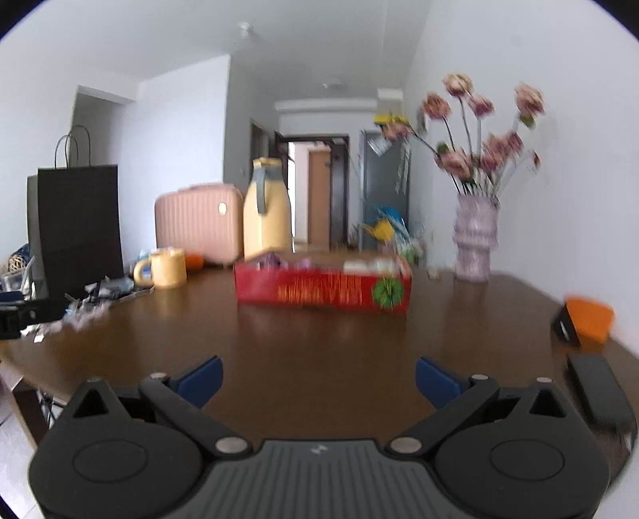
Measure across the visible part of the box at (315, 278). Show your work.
Real size ≈ 31.3 cm
Edges: (234, 273), (410, 285)
Apparent size = √((410 - 234)² + (285 - 273)²) = 176 px
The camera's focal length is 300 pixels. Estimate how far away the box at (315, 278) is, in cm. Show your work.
Depth = focal length × real size / apparent size = 300 × 31.3 / 176 = 53.4 cm
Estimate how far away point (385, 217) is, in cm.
279.6
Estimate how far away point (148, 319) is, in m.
0.449
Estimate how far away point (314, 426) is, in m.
0.240
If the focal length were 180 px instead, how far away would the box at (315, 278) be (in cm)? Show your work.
Depth = focal length × real size / apparent size = 180 × 31.3 / 176 = 32.0 cm
